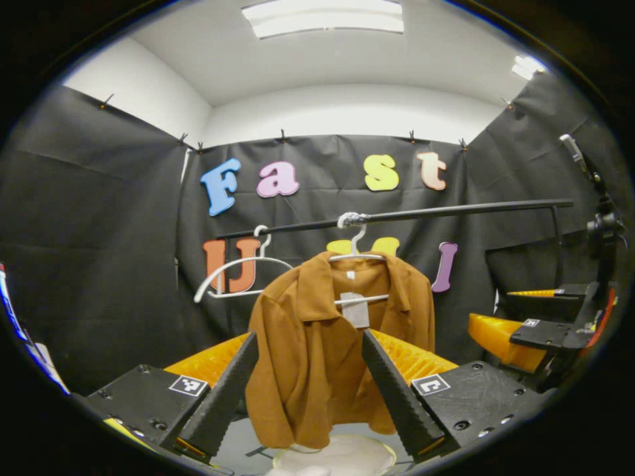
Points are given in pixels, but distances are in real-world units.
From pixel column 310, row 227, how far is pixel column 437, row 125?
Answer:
1595 mm.
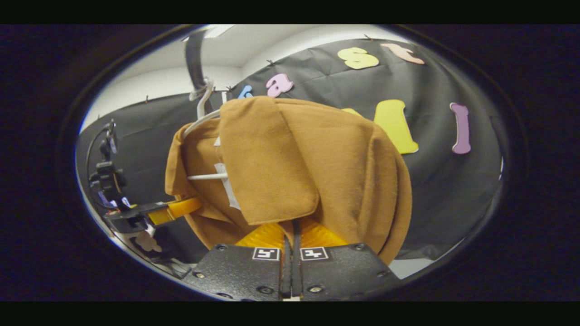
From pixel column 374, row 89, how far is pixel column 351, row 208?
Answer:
569 mm.
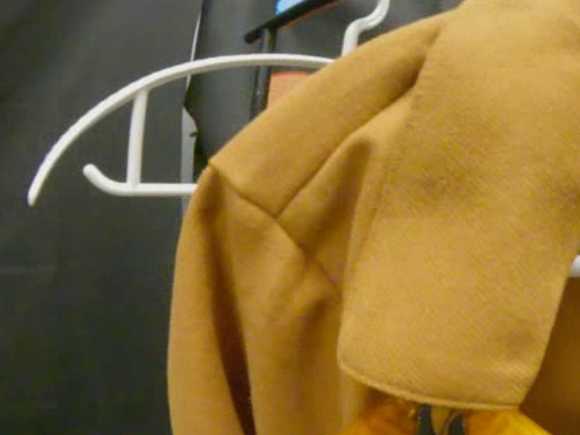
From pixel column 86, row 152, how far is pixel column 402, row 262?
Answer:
832 mm.
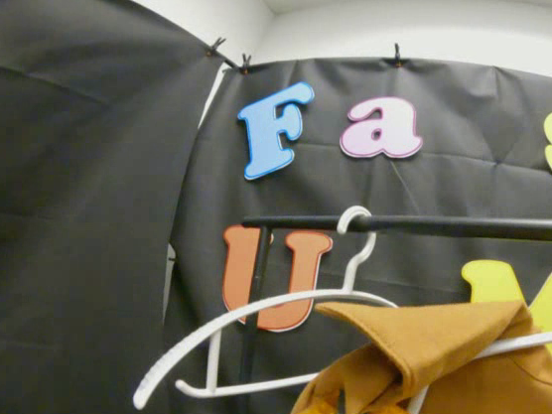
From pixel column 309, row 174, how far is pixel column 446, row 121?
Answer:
390 mm.
